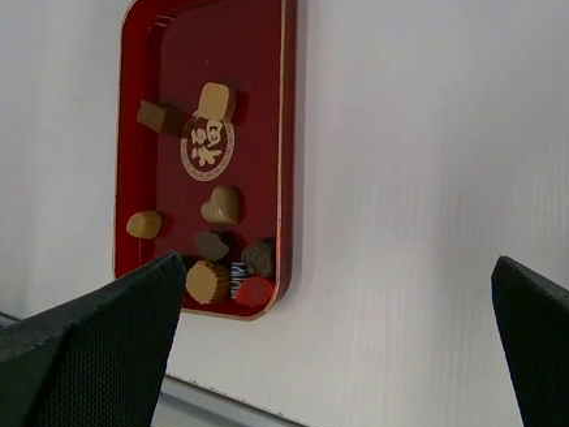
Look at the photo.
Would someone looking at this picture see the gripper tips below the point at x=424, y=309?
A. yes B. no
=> B
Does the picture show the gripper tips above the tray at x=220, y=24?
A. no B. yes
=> A
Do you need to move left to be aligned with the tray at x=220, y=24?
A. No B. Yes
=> B
